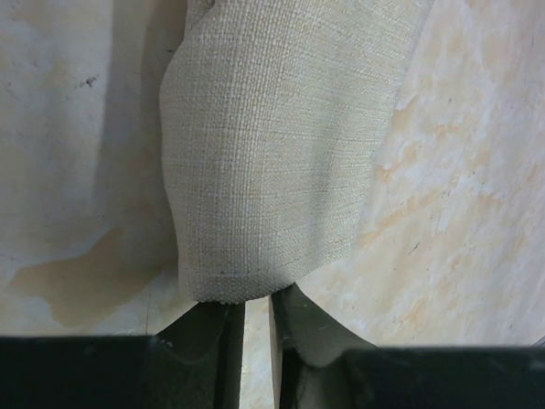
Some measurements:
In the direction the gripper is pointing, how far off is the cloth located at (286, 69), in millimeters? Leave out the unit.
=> 10
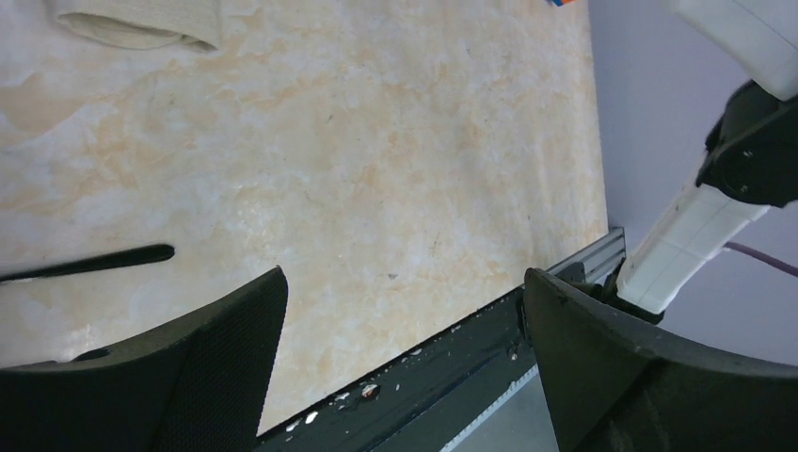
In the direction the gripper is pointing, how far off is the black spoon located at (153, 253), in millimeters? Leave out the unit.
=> 68
